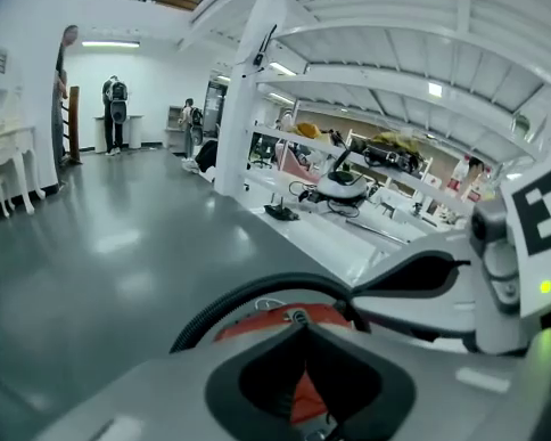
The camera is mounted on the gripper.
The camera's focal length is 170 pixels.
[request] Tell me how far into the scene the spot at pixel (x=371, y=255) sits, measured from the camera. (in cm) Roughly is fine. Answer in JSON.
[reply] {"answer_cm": 158}
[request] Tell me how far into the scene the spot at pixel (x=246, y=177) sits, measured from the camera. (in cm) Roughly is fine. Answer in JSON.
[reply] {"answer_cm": 166}
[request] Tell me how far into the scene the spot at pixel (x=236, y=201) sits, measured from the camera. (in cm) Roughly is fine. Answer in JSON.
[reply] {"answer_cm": 178}
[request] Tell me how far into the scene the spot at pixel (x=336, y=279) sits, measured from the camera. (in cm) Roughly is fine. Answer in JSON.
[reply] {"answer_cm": 102}
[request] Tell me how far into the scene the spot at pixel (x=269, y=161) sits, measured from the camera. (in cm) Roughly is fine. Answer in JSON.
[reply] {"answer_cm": 534}
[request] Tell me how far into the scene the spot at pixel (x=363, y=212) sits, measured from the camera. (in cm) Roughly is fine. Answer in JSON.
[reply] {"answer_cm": 119}
